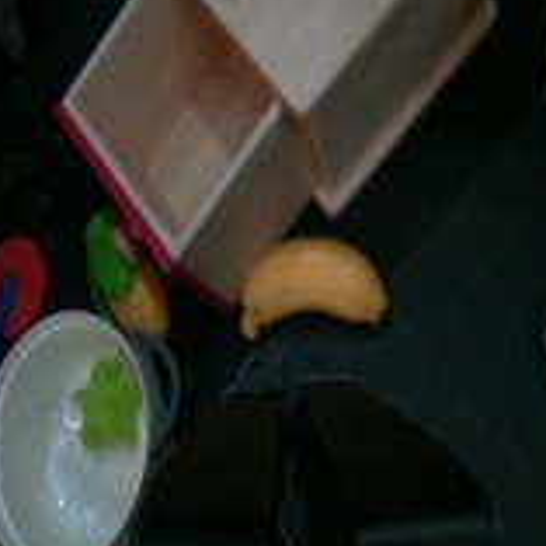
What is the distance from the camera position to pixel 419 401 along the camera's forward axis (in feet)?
1.111

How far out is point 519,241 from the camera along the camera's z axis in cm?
34.9

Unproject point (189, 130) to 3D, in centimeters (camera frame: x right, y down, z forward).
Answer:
(-6.1, -7.8, 40.2)

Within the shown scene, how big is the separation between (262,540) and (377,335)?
0.292 meters

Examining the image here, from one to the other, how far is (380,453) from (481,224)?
29.8 centimetres

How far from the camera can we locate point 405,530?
2.84 inches

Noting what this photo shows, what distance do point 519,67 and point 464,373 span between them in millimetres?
165

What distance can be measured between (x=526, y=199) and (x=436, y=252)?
0.202 ft

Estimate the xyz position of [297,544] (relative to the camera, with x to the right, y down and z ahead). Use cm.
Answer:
(1.5, 12.4, 32.9)

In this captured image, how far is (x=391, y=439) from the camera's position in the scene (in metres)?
0.092

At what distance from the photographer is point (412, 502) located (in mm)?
76

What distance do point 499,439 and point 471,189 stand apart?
0.403 ft

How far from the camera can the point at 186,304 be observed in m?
0.389

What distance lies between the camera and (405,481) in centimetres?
8.0

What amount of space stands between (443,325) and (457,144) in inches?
3.78

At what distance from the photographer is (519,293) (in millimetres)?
341

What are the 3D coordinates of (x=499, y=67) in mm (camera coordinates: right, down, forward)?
(155, -106, 383)

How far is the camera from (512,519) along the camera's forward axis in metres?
0.310
